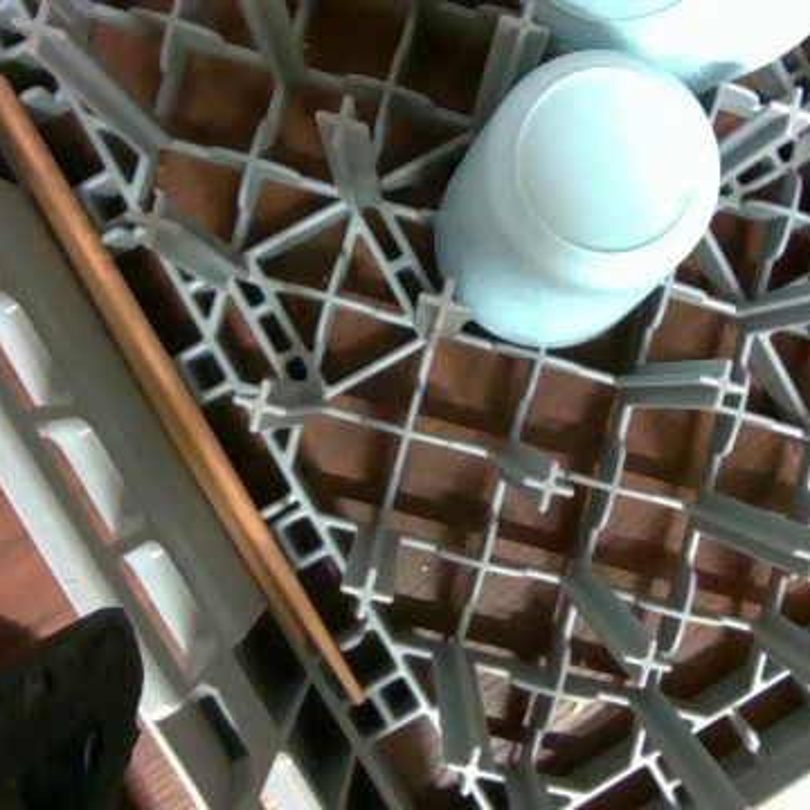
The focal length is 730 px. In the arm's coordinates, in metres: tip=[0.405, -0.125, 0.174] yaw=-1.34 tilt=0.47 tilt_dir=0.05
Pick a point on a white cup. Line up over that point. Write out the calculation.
White cup: pixel (581, 199)
Where the gripper would land: (434, 510)
Offset right in the picture ≈ 0.030 m
Offset up in the picture ≈ 0.084 m
Picture right, in the arm's axes = (cos(yaw), sin(yaw)) = (cos(-1.34), sin(-1.34)) = (0.229, -0.973)
Picture up, in the arm's axes = (-sin(yaw), cos(yaw)) = (0.973, 0.229)
Move = offset right × picture right + offset up × picture up = 0.030 × (0.229, -0.973) + 0.084 × (0.973, 0.229) = (0.089, -0.010) m
Goal = tip + move = (0.405, -0.125) + (0.089, -0.010) = (0.494, -0.135) m
Length of the move = √(0.089² + (-0.010)²) = 0.090 m
Lined up before the move (within 0.02 m)? 0.090 ≥ 0.02, so no
